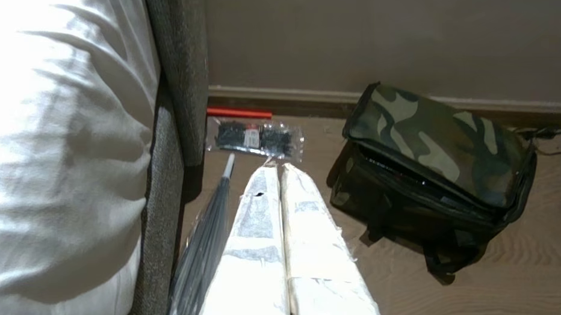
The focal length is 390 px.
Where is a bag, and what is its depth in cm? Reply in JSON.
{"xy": [433, 155], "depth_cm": 69.6}
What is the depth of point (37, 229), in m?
0.23
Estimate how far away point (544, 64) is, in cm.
80.8
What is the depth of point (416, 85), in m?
0.88
